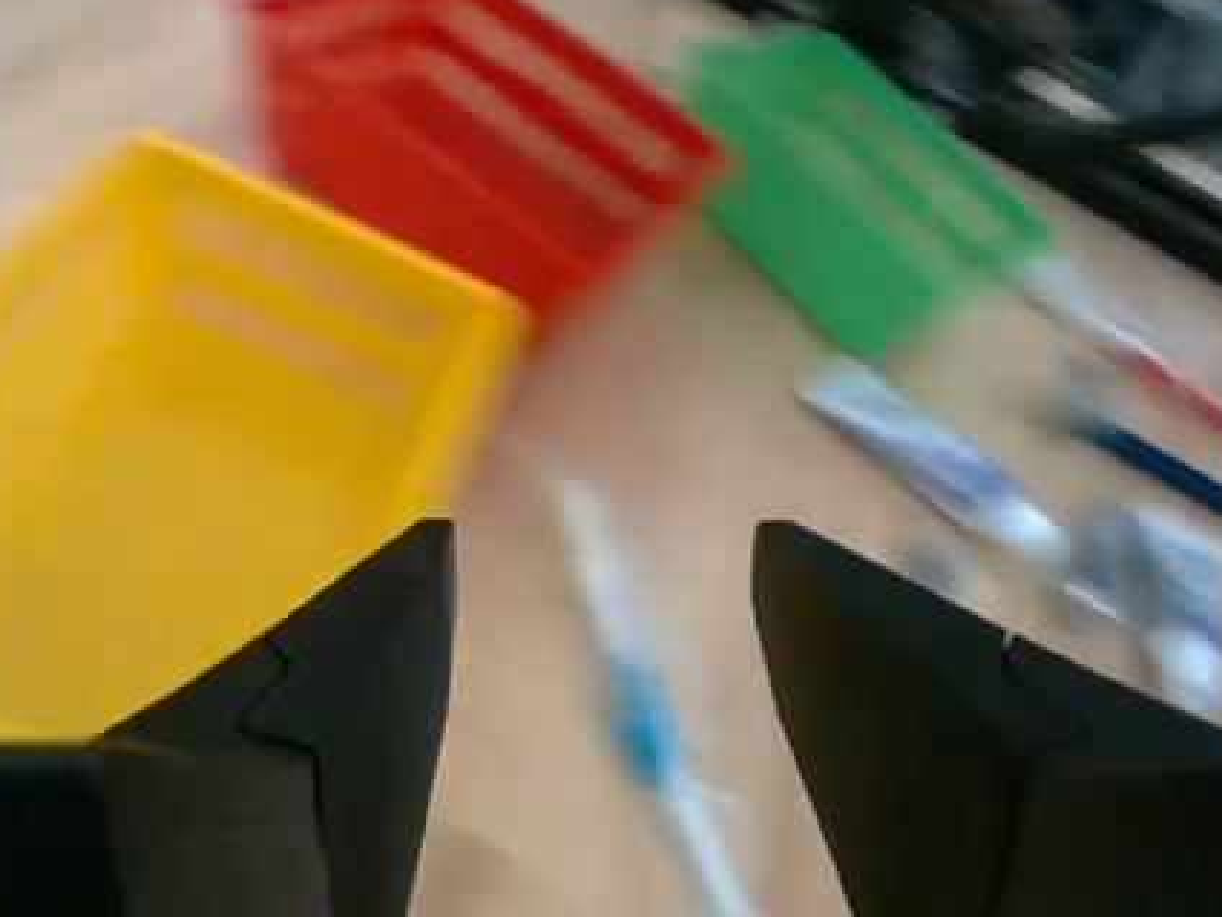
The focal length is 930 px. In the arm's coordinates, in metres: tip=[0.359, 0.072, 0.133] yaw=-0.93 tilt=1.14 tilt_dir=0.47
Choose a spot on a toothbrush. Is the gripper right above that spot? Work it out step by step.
Toothbrush: pixel (619, 688)
Where the gripper would land: (358, 903)
Error right in the picture ≈ 0.065 m
Error up in the picture ≈ 0.061 m
Picture right, in the arm's axes = (cos(yaw), sin(yaw)) = (cos(-0.93), sin(-0.93)) = (0.598, -0.802)
Picture up, in the arm's axes = (-sin(yaw), cos(yaw)) = (0.802, 0.598)
Move = error right * picture right + error up * picture up = 0.065 * (0.598, -0.802) + 0.061 * (0.802, 0.598) = (0.088, -0.016) m
New position = tip + move = (0.359, 0.072) + (0.088, -0.016) = (0.447, 0.056) m
Distance to move = sqrt(0.088^2 + (-0.016)^2) = 0.089 m
Lined up (within 0.02 m)? 0.089 >= 0.02, so no
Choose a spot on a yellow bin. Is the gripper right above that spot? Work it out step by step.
Yellow bin: pixel (90, 490)
Where the gripper would land: (358, 903)
Error right in the picture ≈ -0.083 m
Error up in the picture ≈ 0.087 m
Picture right, in the arm's axes = (cos(yaw), sin(yaw)) = (cos(-0.93), sin(-0.93)) = (0.598, -0.802)
Picture up, in the arm's axes = (-sin(yaw), cos(yaw)) = (0.802, 0.598)
Move = error right * picture right + error up * picture up = -0.083 * (0.598, -0.802) + 0.087 * (0.802, 0.598) = (0.020, 0.119) m
New position = tip + move = (0.359, 0.072) + (0.020, 0.119) = (0.379, 0.191) m
Distance to move = sqrt(0.020^2 + 0.119^2) = 0.121 m
Lined up (within 0.02 m)? 0.121 >= 0.02, so no
